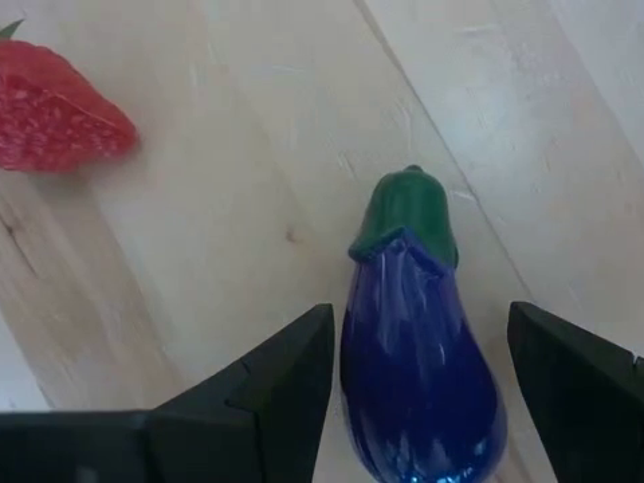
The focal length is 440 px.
**If you stood in front of the camera facing into its lens, which hand would be on the side of the strawberry at (38, 109): left or right?
A. left B. right**
B

**If this image had been mistakenly mirrored left-to-right, on which side of the strawberry at (38, 109) would the purple eggplant at (412, 362) appear, right or left?
A. left B. right**
A

